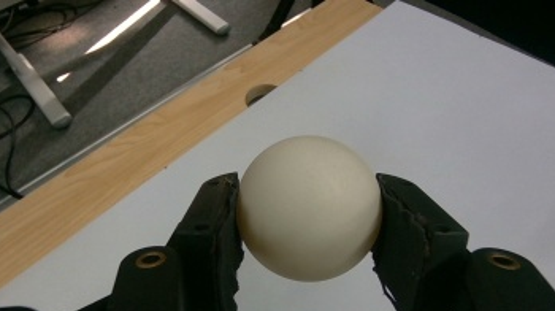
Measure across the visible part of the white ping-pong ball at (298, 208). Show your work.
Actual size ≈ 3.9 cm
Edge pixels: (237, 208), (381, 208)
Size in pixels = 381 - 237 = 144 px
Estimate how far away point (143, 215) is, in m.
0.325
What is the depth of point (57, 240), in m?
0.340
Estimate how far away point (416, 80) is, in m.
0.398
